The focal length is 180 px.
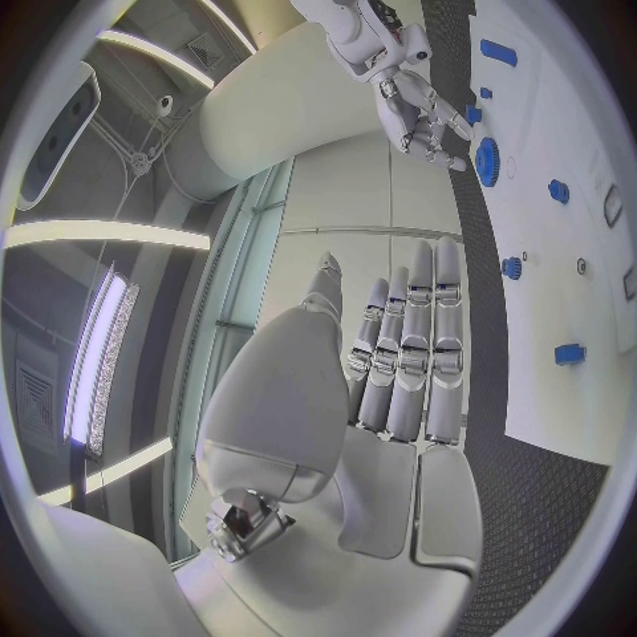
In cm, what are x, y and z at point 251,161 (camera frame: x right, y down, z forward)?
(-67.9, -124.2, 142.2)

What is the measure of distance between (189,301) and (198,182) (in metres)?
1.039

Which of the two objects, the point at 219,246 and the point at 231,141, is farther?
the point at 219,246

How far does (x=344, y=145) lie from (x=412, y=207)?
0.932 meters

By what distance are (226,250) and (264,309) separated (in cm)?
80.1

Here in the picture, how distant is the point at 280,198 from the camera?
1.762m

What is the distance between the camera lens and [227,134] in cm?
112.2

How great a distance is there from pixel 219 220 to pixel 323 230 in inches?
44.74

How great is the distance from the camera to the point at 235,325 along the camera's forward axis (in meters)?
1.662

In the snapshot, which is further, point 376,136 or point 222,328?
point 222,328

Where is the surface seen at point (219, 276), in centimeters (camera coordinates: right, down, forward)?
(-104.6, -36.4, 166.3)

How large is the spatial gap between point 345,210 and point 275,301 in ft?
2.589

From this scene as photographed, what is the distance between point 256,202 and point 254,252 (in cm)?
61.0

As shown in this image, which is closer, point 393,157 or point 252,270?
point 393,157

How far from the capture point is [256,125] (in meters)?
1.120

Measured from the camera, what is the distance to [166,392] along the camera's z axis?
1337mm

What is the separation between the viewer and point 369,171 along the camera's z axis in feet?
4.137

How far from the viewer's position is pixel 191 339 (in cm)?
146.1

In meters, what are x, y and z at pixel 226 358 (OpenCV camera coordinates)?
(-0.939, 0.301, 1.622)

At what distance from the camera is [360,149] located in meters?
1.355

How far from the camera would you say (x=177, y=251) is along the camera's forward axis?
1.585m
